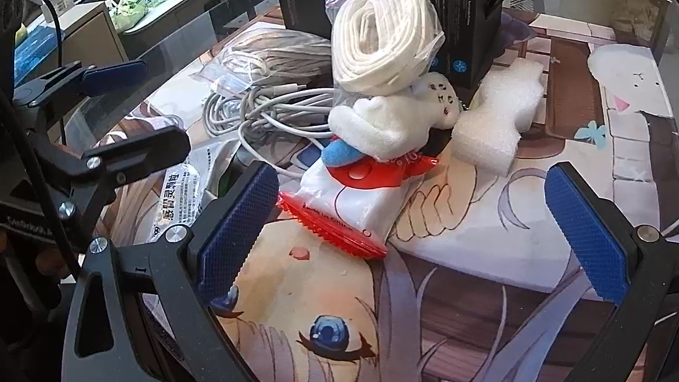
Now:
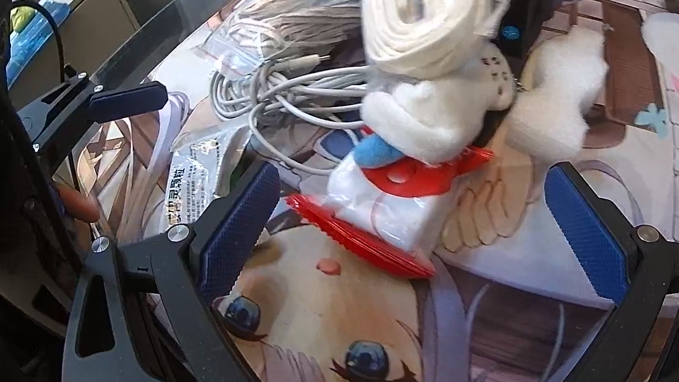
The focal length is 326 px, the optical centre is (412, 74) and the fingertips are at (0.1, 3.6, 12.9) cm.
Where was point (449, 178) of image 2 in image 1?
[399, 176]
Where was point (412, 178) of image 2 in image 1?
[368, 174]
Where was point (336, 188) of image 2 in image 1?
[307, 183]
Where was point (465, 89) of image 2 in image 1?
[412, 105]
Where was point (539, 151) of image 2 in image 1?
[479, 158]
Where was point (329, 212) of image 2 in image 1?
[300, 203]
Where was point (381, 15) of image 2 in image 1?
[346, 47]
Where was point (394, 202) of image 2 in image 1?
[354, 194]
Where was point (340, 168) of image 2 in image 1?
[311, 169]
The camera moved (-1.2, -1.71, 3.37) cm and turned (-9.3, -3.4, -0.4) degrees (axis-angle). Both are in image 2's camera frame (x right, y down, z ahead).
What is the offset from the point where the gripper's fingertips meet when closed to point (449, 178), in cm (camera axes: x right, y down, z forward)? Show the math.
Match in image 1: (399, 176)
Lens distortion: small
Without the rotation = (399, 176) rotated by (9.3, 3.4, 0.4) degrees = (418, 120)
Parallax in y = 120 − 178 = -58 px
Pixels from centre = 120 − 74 = 46 px
Depth = (focal length × move down − pixels from centre × move ahead) ÷ parallax = (326 × (-1.71) − 46 × 3.37) ÷ (-58) = (-557.46 − 155.02) ÷ (-58) = -712.48 ÷ (-58) = 12.3 cm
Right of the camera ≈ 1.5 cm
Down from the camera ≈ 4.1 cm
Offset = (right, down, depth) − fingertips = (1.5, 4.1, 12.3) − (0.1, 3.6, 12.9) = (1.4, 0.5, -0.6) cm
Would the fingertips close on that exact spot? yes
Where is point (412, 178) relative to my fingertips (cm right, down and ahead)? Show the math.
Match in image 1: (368, 174)
Lens distortion: small
Without the rotation = (368, 174) rotated by (9.3, 3.4, 0.4) degrees = (388, 118)
Parallax in y = 118 − 178 = -60 px
Pixels from centre = 118 − 74 = 44 px
Depth = (focal length × move down − pixels from centre × move ahead) ÷ parallax = (326 × (-1.71) − 44 × 3.37) ÷ (-60) = (-557.46 − 148.28) ÷ (-60) = -705.74 ÷ (-60) = 11.8 cm
Right of the camera = (x − centre x) × depth ÷ focal length = (412 − 412) × 11.8 ÷ 326 = 0.0 cm
Down from the camera = (y − centre y) × depth ÷ focal length = (178 − 74) × 11.8 ÷ 326 = 3.8 cm
Offset = (right, down, depth) − fingertips = (0.0, 3.8, 11.8) − (0.1, 3.6, 12.9) = (-0.1, 0.2, -1.1) cm
Would the fingertips close on that exact spot? yes
